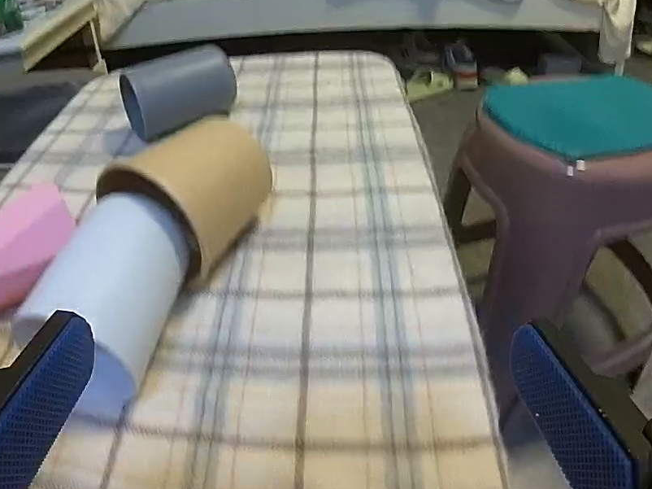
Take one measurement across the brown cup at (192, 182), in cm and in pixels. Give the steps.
True span ≈ 7.9 cm
Opposite edges: (151, 145), (245, 230)
Apparent span = √((245 - 151)² + (230 - 145)²) = 127 px
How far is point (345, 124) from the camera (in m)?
0.470
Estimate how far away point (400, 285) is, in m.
0.294
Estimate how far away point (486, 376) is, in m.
0.234
